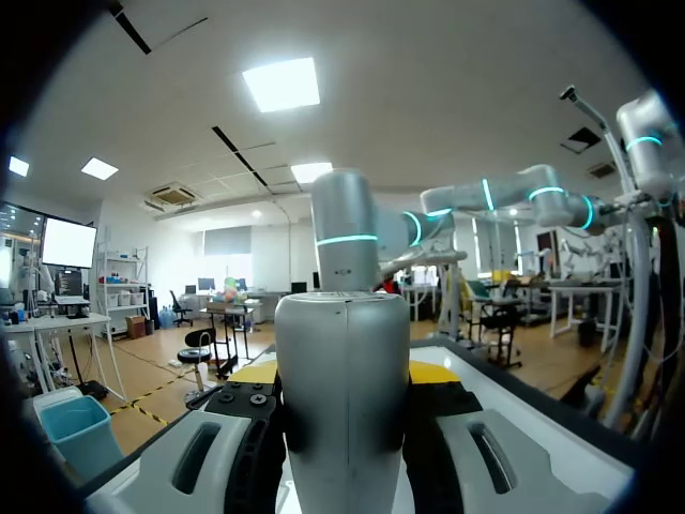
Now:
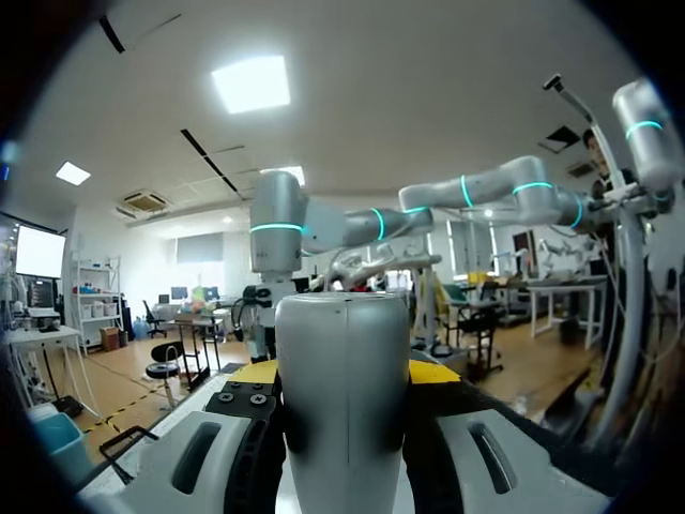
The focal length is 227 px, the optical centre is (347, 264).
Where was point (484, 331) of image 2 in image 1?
[505, 328]
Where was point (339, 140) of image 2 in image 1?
[368, 138]
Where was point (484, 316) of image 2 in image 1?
[505, 313]
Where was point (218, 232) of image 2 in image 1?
[247, 226]
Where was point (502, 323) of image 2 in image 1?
[523, 322]
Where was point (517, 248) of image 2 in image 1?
[540, 248]
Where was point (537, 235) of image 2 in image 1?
[560, 235]
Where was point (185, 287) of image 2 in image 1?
[212, 278]
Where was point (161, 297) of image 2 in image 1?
[187, 287]
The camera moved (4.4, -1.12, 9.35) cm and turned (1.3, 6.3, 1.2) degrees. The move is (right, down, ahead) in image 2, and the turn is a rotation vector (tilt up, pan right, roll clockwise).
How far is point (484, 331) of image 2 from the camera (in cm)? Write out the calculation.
Match in image 1: (505, 328)
Lens distortion: too large to triangulate
Depth by eye ≈ 201.5 cm
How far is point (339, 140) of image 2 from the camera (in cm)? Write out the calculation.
Match in image 1: (368, 138)
Lens distortion: too large to triangulate
Depth by eye ≈ 238.2 cm
